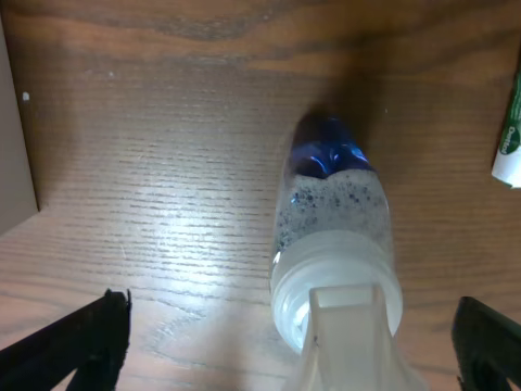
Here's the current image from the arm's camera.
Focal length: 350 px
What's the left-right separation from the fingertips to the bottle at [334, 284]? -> right: 0.013 m
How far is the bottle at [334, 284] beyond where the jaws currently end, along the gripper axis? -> 0.006 m
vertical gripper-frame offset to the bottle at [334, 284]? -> up: 0.008 m
